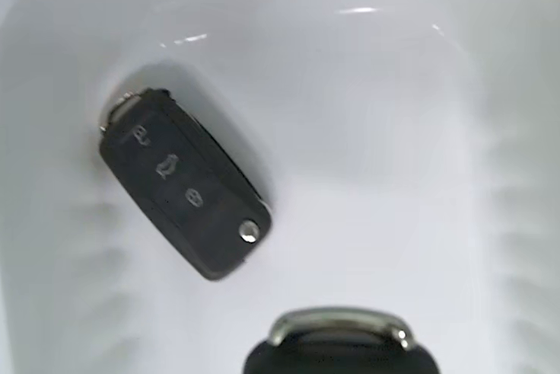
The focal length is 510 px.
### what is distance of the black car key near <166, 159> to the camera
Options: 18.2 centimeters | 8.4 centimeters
18.2 centimeters

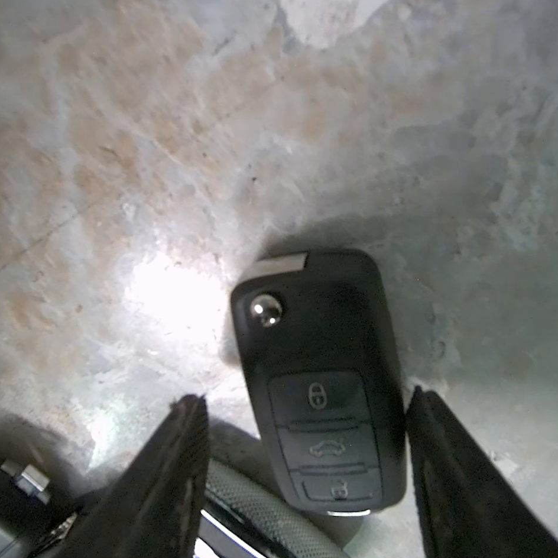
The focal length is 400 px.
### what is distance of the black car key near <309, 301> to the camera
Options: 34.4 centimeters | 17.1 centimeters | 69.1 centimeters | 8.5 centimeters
8.5 centimeters

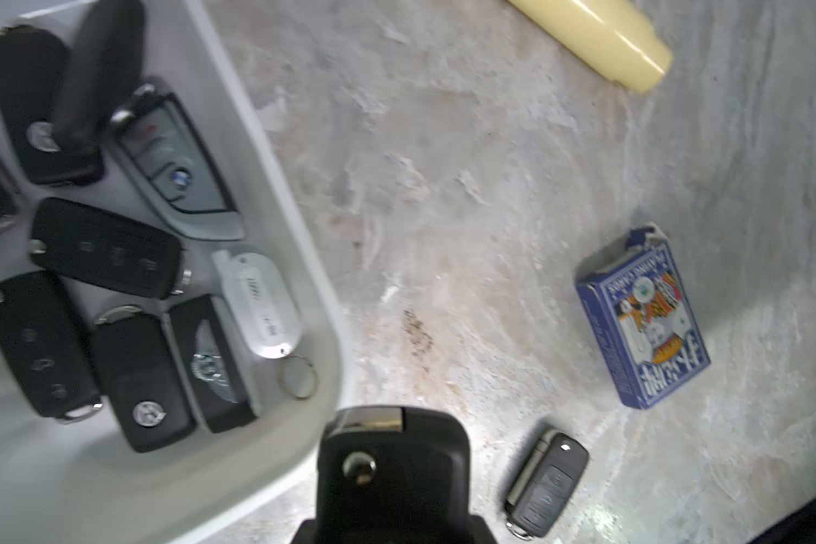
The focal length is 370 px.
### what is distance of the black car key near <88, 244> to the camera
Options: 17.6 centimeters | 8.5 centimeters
17.6 centimeters

